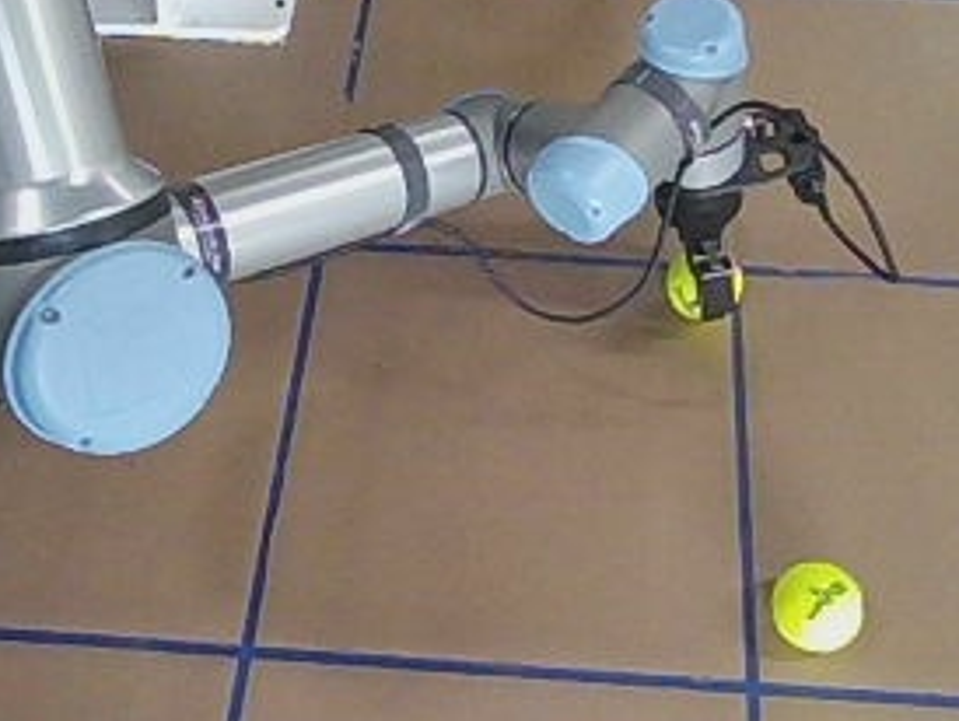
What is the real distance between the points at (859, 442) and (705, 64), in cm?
40.3
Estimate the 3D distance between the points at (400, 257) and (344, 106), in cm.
20.6
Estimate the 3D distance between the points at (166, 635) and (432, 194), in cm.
41.3
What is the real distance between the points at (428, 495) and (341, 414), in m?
0.113
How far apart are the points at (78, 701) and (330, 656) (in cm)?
19.6
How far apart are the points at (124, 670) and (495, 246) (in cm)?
50.9
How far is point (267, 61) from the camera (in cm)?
139.2
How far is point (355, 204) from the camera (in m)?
0.912
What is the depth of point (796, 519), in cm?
108.5
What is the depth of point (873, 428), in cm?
113.5
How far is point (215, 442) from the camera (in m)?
1.128
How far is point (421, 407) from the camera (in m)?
1.147
